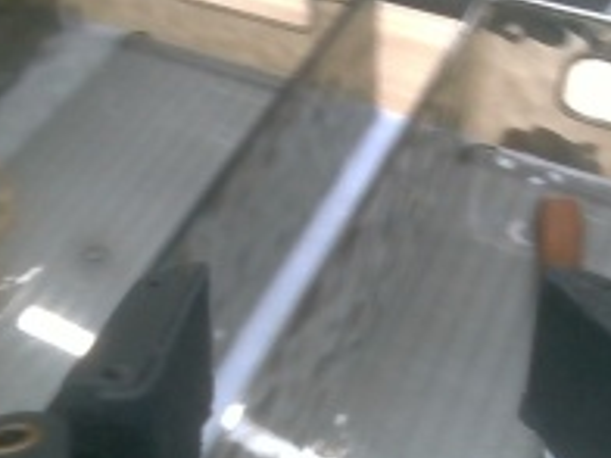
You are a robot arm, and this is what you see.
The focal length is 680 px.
- Between the point at (x=107, y=91) and the point at (x=101, y=48), how far is it (mm)? Just the number.
= 31
- i need the depth for the point at (x=391, y=431)
Measure in mm. Just the number.
= 232
- So how far is the point at (x=88, y=238) from the point at (x=257, y=85) (mm)? Just the number.
= 112
- Camera distance of the point at (x=88, y=238) (mm)? Just the number.
= 291
- How far off is the point at (x=107, y=91) from whoever took this picture (mm)? Just the number.
= 345
- Please determine how far apart the point at (x=456, y=222) and the point at (x=275, y=176) are. Measure in mm. Just the number.
= 84
